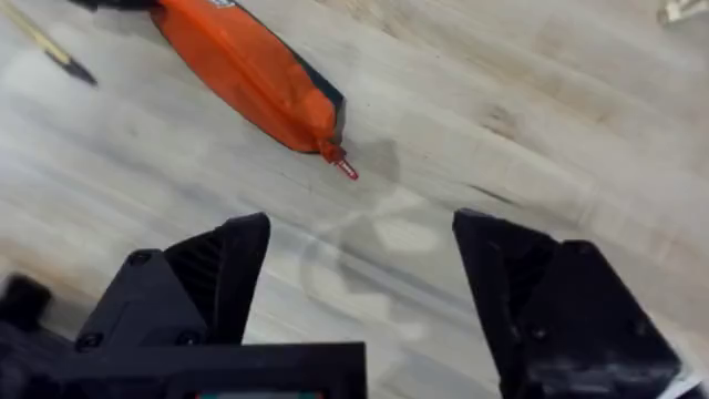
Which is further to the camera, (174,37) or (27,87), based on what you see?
(27,87)

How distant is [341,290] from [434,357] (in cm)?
11.9

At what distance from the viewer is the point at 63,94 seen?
1.462ft

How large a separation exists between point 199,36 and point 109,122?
173 millimetres

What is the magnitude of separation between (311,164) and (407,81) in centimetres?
13.2

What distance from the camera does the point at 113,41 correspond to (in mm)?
442

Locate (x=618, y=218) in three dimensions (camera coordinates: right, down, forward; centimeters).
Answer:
(26.3, 2.6, 41.2)

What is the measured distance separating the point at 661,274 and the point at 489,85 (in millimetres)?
259

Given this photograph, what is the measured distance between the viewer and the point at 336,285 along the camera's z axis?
430 mm

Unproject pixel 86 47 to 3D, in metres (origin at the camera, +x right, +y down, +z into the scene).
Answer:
(-0.299, -0.161, 0.444)

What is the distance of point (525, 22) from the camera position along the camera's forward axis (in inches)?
16.30

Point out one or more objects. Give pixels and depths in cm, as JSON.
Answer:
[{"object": "bag", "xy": [249, 72], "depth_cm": 34.1}]

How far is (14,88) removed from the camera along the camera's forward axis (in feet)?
1.47

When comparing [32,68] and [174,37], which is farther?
[32,68]

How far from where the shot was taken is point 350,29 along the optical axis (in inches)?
16.74

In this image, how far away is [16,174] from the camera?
45.0 cm

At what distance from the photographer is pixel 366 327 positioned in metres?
0.43
